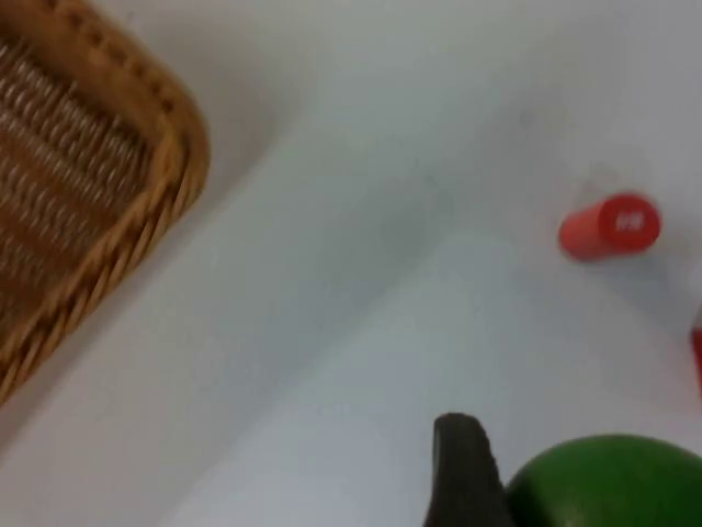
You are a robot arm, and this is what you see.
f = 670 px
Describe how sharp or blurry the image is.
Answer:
The image is somewhat soft and blurry overall.
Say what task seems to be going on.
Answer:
Picking up or sorting small objects
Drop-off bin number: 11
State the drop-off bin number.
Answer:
Bin 11
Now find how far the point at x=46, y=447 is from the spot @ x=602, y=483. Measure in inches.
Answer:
13.2 inches
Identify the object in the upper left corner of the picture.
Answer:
It is a brown woven wicker basket.
